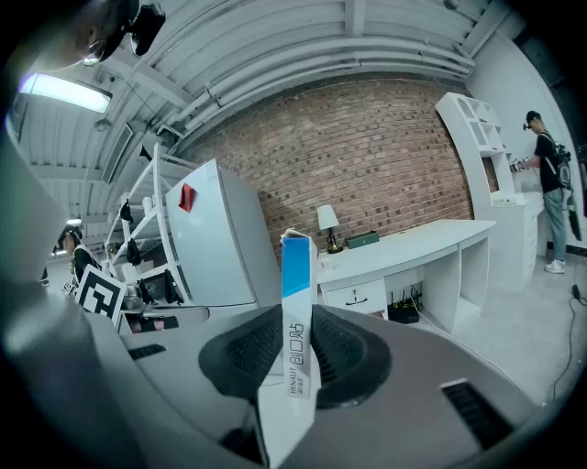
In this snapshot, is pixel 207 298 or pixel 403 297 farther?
pixel 403 297

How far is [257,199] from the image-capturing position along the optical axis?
1237mm

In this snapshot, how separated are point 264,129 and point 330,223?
4.093 ft

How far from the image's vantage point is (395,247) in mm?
792

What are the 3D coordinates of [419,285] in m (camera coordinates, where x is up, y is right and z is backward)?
(-0.493, 1.187, -1.027)

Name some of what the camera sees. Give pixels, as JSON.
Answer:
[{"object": "person", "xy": [555, 201]}]

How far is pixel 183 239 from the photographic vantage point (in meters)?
0.797

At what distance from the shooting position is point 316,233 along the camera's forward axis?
1291 mm

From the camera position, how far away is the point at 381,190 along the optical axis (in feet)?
3.791

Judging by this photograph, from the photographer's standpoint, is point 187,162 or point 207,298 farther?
point 187,162

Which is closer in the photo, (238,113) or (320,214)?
(320,214)

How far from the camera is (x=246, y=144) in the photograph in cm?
134.3

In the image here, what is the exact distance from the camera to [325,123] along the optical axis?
118.3cm

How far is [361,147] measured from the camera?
3.770 ft

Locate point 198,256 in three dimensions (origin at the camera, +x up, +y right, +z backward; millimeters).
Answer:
(-147, -628, -782)

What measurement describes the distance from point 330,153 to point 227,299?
148.1 centimetres

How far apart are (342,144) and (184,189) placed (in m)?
1.390

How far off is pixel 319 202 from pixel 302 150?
1.831 feet
